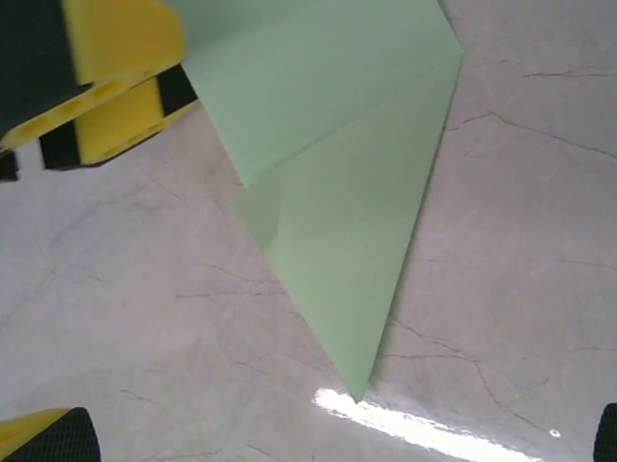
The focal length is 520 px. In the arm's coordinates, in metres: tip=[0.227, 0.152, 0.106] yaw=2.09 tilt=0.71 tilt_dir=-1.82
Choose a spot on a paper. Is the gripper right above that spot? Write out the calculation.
Paper: at (322, 67)
Where the gripper would land: (496, 341)
Gap right in the picture: about -0.065 m
Gap up in the picture: about 0.105 m
Picture right, in the arm's axes = (cos(yaw), sin(yaw)) = (cos(2.09), sin(2.09)) = (-0.496, 0.868)
Picture up, in the arm's axes = (-sin(yaw), cos(yaw)) = (-0.868, -0.496)
Move = gap right * picture right + gap up * picture up = -0.065 * (-0.496, 0.868) + 0.105 * (-0.868, -0.496) = (-0.059, -0.108) m
Target = tip + move = (0.227, 0.152) + (-0.059, -0.108) = (0.168, 0.044) m
Length of the move = sqrt((-0.059)^2 + (-0.108)^2) = 0.123 m
Lined up (within 0.02 m)? 0.123 >= 0.02, so no
